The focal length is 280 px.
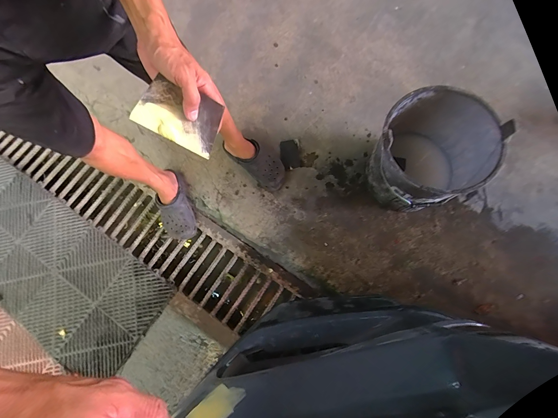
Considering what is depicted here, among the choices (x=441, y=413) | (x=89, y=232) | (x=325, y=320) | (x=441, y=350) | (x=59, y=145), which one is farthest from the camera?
(x=89, y=232)

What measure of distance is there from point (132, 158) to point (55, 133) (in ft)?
0.801

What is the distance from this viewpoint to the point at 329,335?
658 millimetres

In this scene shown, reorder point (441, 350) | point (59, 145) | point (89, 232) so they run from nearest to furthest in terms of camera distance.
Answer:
1. point (441, 350)
2. point (59, 145)
3. point (89, 232)

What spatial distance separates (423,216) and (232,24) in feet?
3.884

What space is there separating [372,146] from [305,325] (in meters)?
0.686

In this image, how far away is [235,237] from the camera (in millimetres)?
1013

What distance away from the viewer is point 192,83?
386 mm

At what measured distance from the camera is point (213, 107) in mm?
437

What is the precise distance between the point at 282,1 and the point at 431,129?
37.56 inches

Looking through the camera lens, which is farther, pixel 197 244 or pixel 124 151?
pixel 197 244

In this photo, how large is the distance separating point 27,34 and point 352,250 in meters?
0.931

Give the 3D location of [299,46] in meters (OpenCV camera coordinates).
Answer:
(0.093, -0.726, 1.231)

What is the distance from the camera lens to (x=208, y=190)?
1.055 meters

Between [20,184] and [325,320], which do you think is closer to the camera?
[325,320]

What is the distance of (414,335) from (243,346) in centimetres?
40.6

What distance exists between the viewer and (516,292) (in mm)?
907

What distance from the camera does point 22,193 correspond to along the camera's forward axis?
107.7 cm

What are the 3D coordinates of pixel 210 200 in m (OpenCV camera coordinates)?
(-0.261, -0.034, 1.050)

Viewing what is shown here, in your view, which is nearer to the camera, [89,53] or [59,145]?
[89,53]

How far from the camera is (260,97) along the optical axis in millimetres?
1151

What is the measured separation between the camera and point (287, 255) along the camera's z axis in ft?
3.229

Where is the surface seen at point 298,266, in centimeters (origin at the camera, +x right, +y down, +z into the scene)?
(7.0, 20.3, 97.2)
